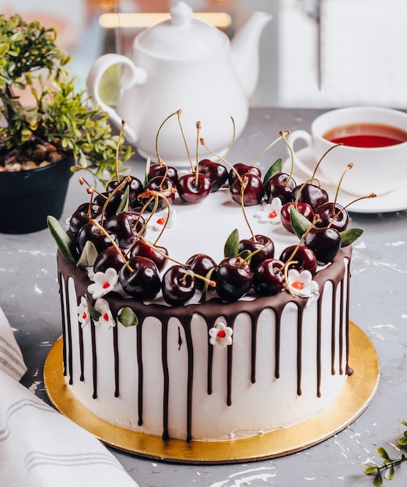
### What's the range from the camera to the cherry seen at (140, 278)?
33.0 inches

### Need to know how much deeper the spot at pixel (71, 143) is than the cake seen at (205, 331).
9.5 inches

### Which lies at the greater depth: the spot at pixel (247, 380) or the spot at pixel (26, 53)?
the spot at pixel (26, 53)

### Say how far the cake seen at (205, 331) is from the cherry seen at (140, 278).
2.1 inches

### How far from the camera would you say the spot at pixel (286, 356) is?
34.4 inches

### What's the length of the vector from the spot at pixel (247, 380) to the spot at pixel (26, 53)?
15.3 inches

